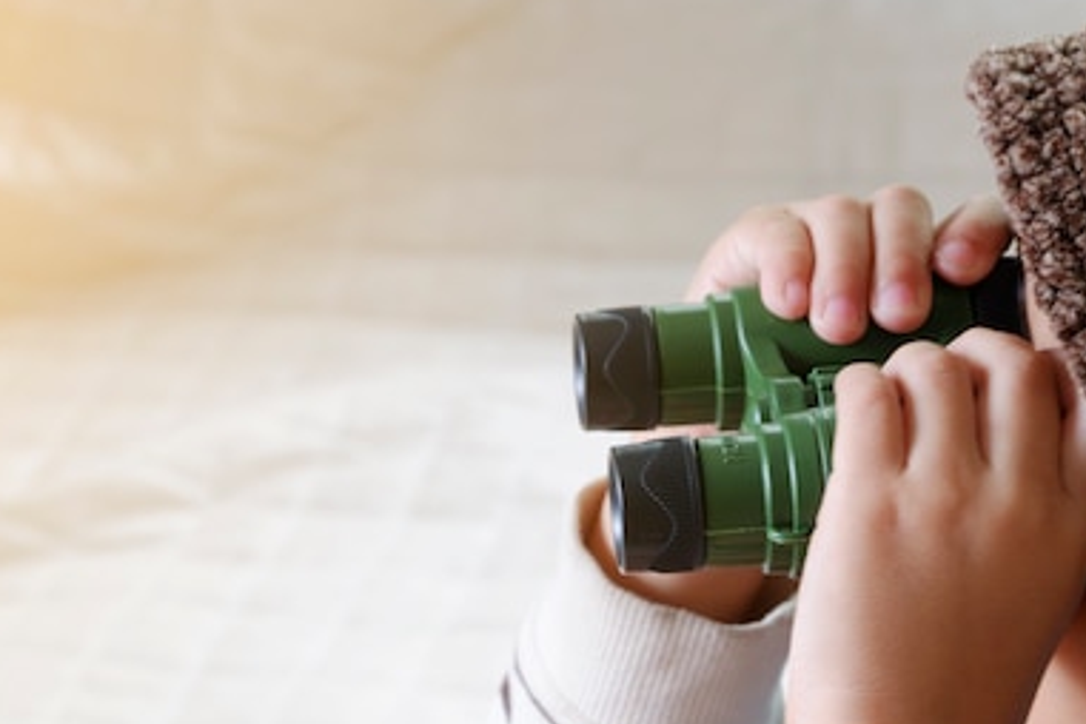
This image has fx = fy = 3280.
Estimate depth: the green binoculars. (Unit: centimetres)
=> ~79.4 cm
